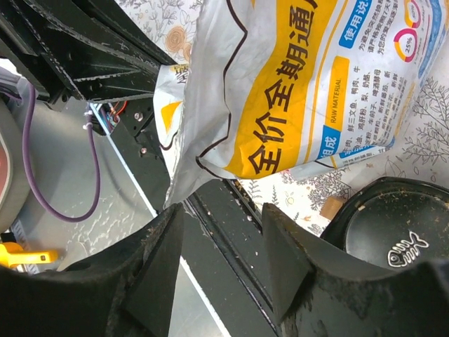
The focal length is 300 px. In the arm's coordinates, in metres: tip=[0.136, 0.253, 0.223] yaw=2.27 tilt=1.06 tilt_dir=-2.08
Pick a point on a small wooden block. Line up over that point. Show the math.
Small wooden block: at (335, 201)
Where the gripper would land: (329, 201)
Offset right in the image ≈ 0.017 m
Offset up in the image ≈ 0.000 m
Image right, in the arm's axes = (cos(yaw), sin(yaw)) = (cos(2.27), sin(2.27)) = (-0.644, 0.765)
Image up, in the arm's axes = (-sin(yaw), cos(yaw)) = (-0.765, -0.644)
Move = offset right × image right + offset up × image up = 0.017 × (-0.644, 0.765) + 0.000 × (-0.765, -0.644) = (-0.011, 0.013) m
New position = tip + move = (0.136, 0.253) + (-0.011, 0.013) = (0.125, 0.266) m
Distance to move = √((-0.011)² + 0.013²) = 0.017 m
Lined up before moving (within 0.02 m)? 0.017 < 0.02, so yes
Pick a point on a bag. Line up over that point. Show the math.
Bag: at (311, 67)
Where the gripper would land: (329, 201)
Offset right in the image ≈ 0.041 m, after correcting for the viewing angle (in raw pixels, the point is left of the landing spot)
Offset up in the image ≈ 0.069 m
Image right, in the arm's axes = (cos(yaw), sin(yaw)) = (cos(2.27), sin(2.27)) = (-0.644, 0.765)
Image up, in the arm's axes = (-sin(yaw), cos(yaw)) = (-0.765, -0.644)
Move = offset right × image right + offset up × image up = 0.041 × (-0.644, 0.765) + 0.069 × (-0.765, -0.644) = (-0.079, -0.013) m
New position = tip + move = (0.136, 0.253) + (-0.079, -0.013) = (0.057, 0.240) m
Distance to move = √((-0.079)² + (-0.013)²) = 0.080 m
Lined up before moving (within 0.02 m)? 0.080 ≥ 0.02, so no
